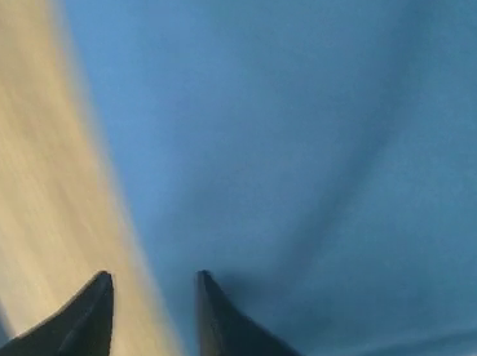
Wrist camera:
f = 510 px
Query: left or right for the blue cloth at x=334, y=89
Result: right
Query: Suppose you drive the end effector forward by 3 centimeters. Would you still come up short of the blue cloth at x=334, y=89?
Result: Yes.
